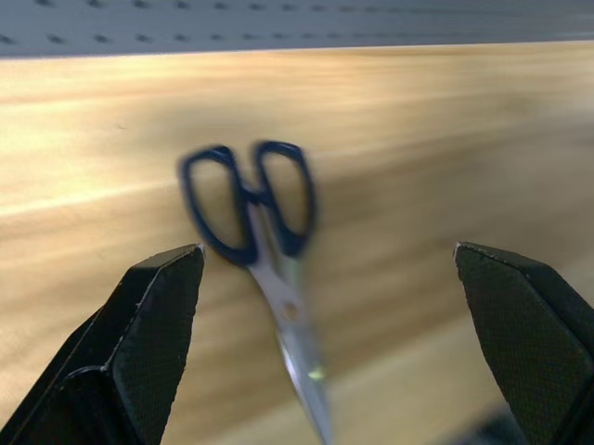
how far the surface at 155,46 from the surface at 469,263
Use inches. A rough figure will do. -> About 10 inches, straight-line.
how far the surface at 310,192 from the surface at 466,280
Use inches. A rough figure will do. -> About 6 inches, straight-line.
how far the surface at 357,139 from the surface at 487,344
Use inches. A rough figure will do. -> About 9 inches, straight-line.
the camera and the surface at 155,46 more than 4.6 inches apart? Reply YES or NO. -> YES
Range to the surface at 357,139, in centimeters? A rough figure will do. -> 28 centimeters.
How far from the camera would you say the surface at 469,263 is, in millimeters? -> Somewhere near 98 millimeters.
